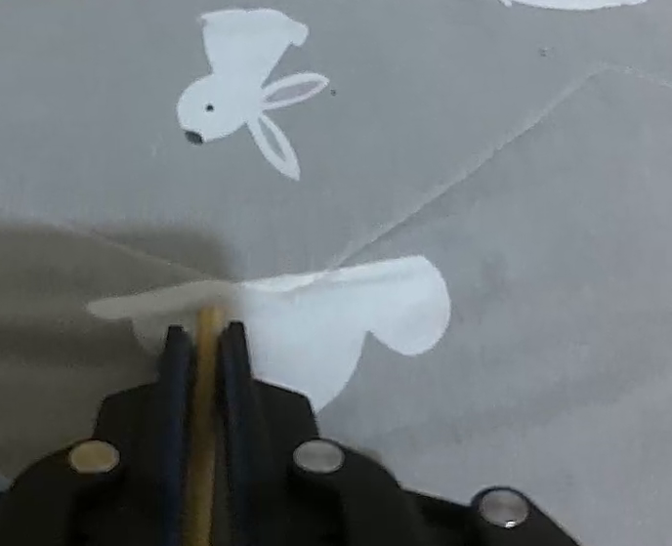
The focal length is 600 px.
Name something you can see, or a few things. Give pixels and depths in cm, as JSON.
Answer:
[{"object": "wooden utensil handle", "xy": [200, 482], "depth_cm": 11.2}]

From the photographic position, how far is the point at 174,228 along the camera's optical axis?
0.139 m

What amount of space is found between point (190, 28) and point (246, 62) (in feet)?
0.080

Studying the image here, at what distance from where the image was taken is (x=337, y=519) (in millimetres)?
73

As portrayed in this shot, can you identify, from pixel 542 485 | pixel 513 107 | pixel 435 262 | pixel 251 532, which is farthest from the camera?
pixel 513 107

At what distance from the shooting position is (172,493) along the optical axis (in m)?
0.075

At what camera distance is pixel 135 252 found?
0.134 metres

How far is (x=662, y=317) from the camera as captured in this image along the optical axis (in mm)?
142

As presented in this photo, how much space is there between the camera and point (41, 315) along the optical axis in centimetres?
12.3

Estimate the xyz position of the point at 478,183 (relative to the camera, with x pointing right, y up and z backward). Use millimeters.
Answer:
(38, 23, -156)

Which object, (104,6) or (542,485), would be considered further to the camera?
(104,6)

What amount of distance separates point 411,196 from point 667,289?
7.7cm

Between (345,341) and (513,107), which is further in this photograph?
(513,107)

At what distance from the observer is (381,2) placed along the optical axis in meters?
0.189

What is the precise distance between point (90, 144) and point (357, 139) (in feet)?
0.236

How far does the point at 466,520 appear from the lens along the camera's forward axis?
0.076 m

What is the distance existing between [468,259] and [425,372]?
0.031m

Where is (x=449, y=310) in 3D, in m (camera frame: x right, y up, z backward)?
(0.026, -0.009, -0.137)
